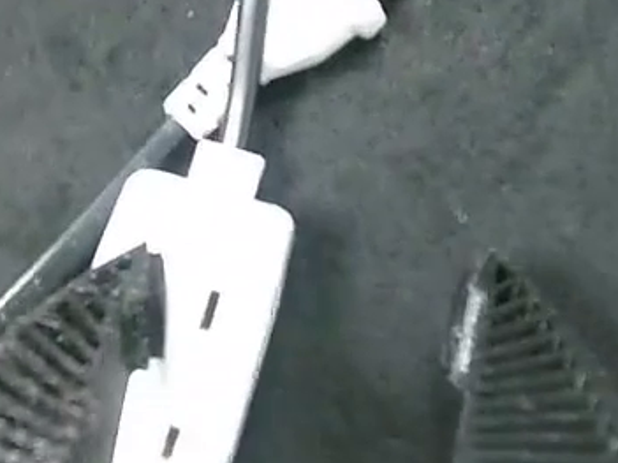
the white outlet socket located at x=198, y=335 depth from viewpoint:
12.0 cm.
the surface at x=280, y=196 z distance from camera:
14.6 cm.
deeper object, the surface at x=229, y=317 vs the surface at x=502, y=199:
The surface at x=502, y=199.
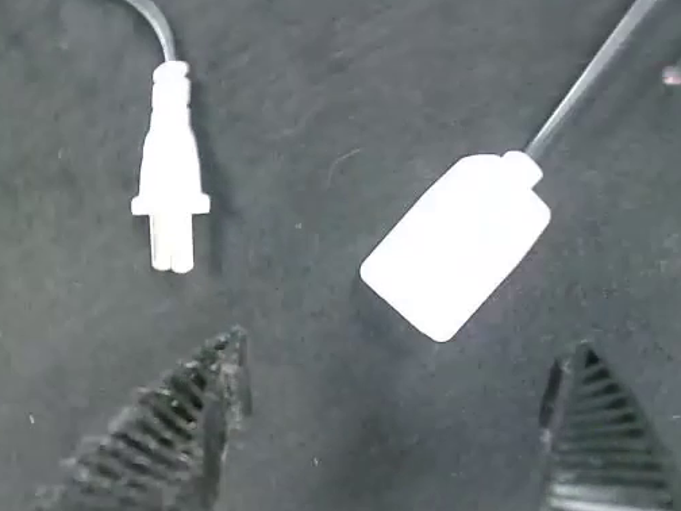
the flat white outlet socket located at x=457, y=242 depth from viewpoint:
17.8 cm.
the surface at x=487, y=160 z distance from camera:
18.9 cm.
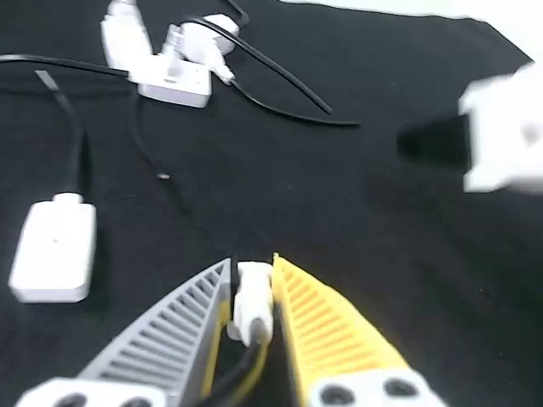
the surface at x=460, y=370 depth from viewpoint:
24.4 cm.
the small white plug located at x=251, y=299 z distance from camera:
11.4 cm.
